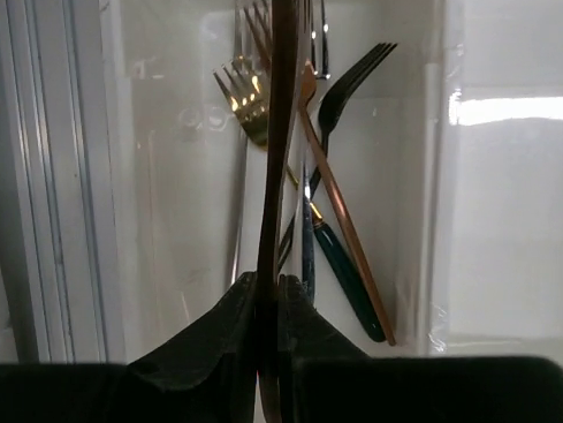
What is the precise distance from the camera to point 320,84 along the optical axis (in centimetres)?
27.2

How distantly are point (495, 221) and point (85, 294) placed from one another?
0.963ft

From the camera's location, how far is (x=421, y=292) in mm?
189

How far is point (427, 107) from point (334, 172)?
0.330 ft

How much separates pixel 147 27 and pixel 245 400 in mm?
186

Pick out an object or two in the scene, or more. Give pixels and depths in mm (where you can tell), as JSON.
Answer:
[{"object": "copper fork", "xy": [342, 221], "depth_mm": 273}, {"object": "teal handle", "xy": [348, 277], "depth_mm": 279}, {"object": "slim copper utensil", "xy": [280, 123]}, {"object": "black fork", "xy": [354, 80], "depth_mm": 264}, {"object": "gold fork", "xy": [245, 104], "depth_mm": 277}, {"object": "metal rail", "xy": [42, 181], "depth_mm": 338}]

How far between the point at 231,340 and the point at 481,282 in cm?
22.2

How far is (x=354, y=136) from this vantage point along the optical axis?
0.272 m

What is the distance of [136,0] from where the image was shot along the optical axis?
0.212 meters

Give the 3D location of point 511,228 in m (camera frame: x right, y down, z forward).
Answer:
(0.135, 0.010, 0.261)

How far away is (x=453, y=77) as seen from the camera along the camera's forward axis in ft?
0.573

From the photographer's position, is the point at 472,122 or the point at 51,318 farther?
the point at 51,318

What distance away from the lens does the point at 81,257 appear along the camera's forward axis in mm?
340

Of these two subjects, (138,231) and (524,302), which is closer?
(138,231)

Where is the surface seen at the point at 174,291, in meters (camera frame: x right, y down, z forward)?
(-0.060, 0.045, 0.252)

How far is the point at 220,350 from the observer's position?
0.082 metres

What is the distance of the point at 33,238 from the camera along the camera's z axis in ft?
1.150

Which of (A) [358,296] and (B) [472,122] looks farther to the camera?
(A) [358,296]
